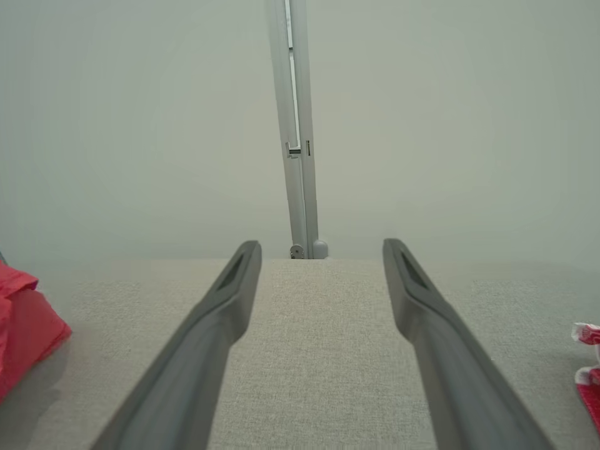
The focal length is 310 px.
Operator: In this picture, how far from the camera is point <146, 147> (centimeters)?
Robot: 75.0
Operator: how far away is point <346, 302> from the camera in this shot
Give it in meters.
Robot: 0.380
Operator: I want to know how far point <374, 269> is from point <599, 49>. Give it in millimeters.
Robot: 605
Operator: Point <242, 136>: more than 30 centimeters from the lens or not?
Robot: Yes.
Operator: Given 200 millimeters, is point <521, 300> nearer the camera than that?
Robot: No.
